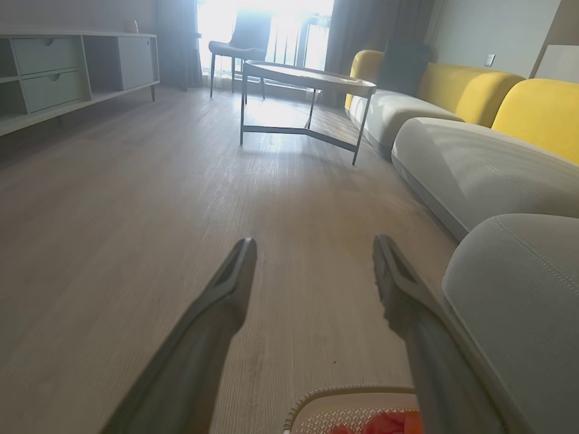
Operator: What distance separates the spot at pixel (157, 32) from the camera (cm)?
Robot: I'd estimate 291.5 centimetres.
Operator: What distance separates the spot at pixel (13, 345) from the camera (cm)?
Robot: I'd estimate 63.3 centimetres.
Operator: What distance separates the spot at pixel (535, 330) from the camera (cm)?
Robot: I'd estimate 44.8 centimetres.
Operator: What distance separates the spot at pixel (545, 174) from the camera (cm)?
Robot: I'd estimate 83.4 centimetres.
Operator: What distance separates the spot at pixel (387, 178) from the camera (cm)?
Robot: I'd estimate 160.8 centimetres.
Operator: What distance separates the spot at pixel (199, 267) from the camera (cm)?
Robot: I'd estimate 87.4 centimetres.
